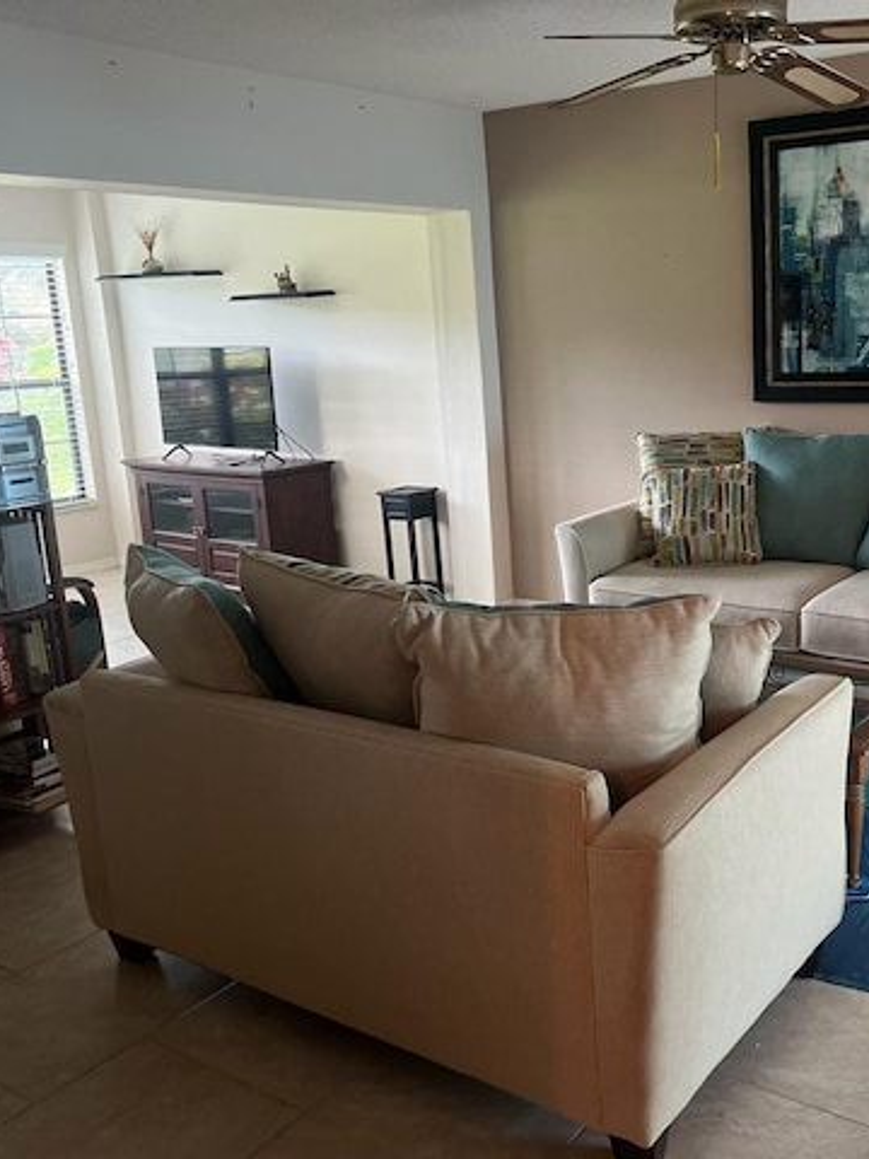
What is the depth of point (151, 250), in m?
6.475
